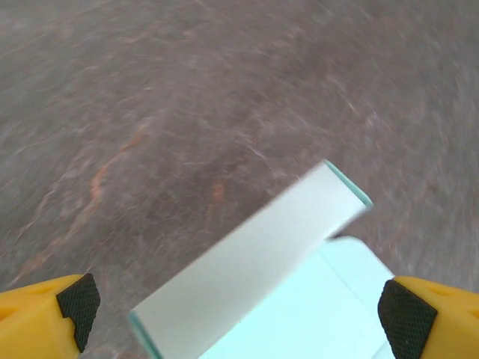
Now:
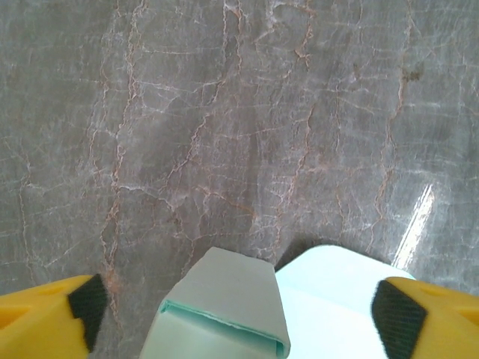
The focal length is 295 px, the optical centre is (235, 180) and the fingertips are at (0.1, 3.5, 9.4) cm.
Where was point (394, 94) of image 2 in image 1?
[419, 191]
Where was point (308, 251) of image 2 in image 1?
[342, 238]
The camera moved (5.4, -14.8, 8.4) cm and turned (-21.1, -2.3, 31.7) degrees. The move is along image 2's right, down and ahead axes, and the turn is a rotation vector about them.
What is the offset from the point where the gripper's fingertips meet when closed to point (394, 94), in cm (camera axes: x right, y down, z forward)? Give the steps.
Match in image 1: (419, 191)
Lens distortion: small
With the camera's turn undone = (419, 191) rotated by (21.1, 2.3, -31.7) degrees = (403, -39)
Disparity in y = -39 - 94 = -133 px
Pixels from centre = -39 - 180 = -219 px
Depth = (focal length · move down - pixels from centre · move ahead) / disparity = (295 · (-14.8) - (-219) · 8.4) / (-133) = (-4366 - (-1839.6)) / (-133) = -2526.4 / (-133) = 19.0 cm
Right of the camera = (x - centre x) · depth / focal length = (394 - 235) · 19.0 / 295 = 10.2 cm
Down from the camera = (y - centre y) · depth / focal length = (94 - 180) · 19.0 / 295 = -5.5 cm
Offset = (right, down, depth) - fingertips = (10.2, -5.5, 19.0) - (0.1, 3.5, 9.4) = (10.1, -9.0, 9.6) cm
Between the fingers? no
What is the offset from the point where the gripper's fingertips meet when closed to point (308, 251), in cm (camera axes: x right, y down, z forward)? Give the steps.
Match in image 1: (342, 238)
Lens distortion: small
With the camera's turn undone = (342, 238) rotated by (21.1, 2.3, -31.7) degrees = (344, 62)
Disparity in y = 62 - 251 = -189 px
Pixels from centre = 62 - 180 = -118 px
Depth = (focal length · move down - pixels from centre · move ahead) / disparity = (295 · (-14.8) - (-118) · 8.4) / (-189) = (-4366 - (-991.2)) / (-189) = -3374.8 / (-189) = 17.9 cm
Right of the camera = (x - centre x) · depth / focal length = (308 - 235) · 17.9 / 295 = 4.4 cm
Down from the camera = (y - centre y) · depth / focal length = (251 - 180) · 17.9 / 295 = 4.3 cm
Offset = (right, down, depth) - fingertips = (4.4, 4.3, 17.9) - (0.1, 3.5, 9.4) = (4.3, 0.8, 8.5) cm
Between the fingers? no
